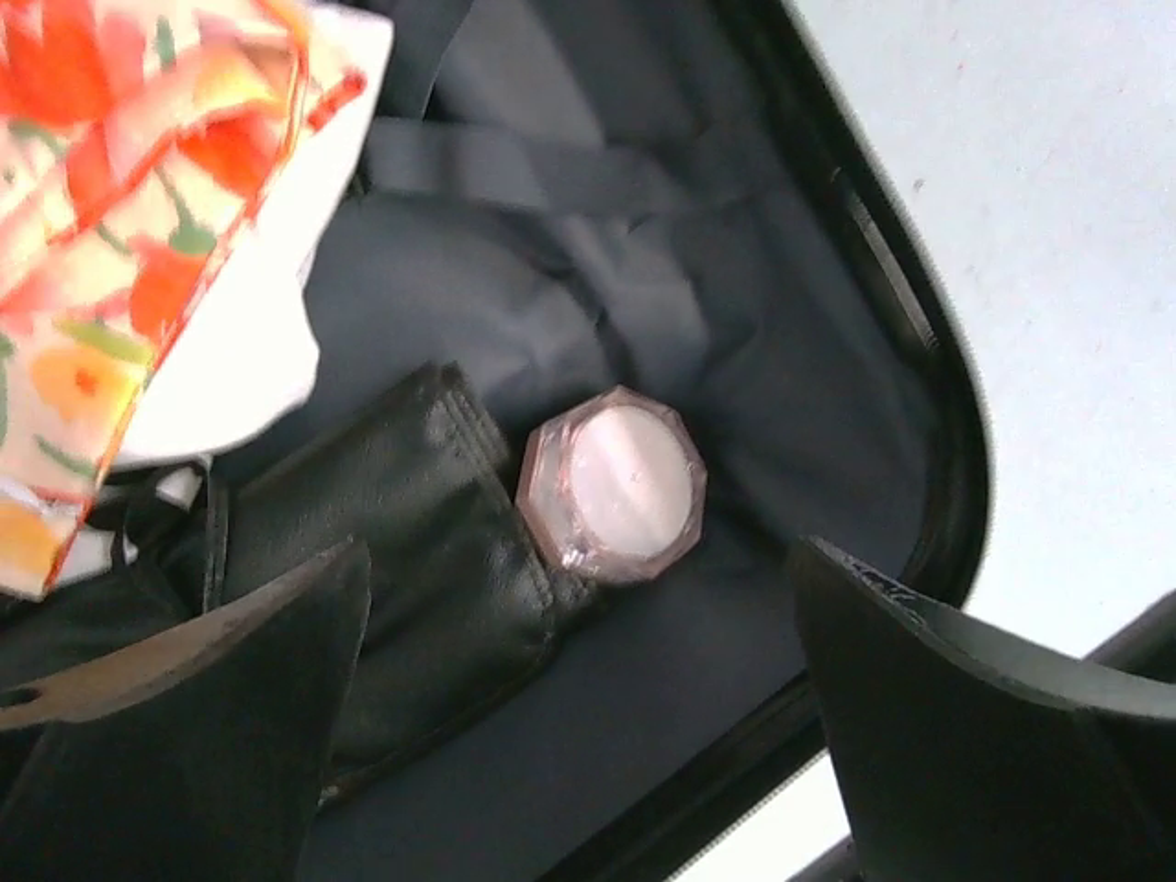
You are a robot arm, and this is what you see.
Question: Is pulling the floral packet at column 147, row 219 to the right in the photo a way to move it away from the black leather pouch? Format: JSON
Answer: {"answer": "no"}

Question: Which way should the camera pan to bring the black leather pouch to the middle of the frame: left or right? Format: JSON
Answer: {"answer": "left"}

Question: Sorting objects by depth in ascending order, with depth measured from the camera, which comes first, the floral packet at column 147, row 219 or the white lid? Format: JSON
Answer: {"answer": "the floral packet"}

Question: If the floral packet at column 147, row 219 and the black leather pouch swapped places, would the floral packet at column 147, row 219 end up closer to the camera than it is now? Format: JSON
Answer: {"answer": "no"}

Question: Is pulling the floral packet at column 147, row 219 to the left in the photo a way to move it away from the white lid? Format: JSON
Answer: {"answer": "yes"}

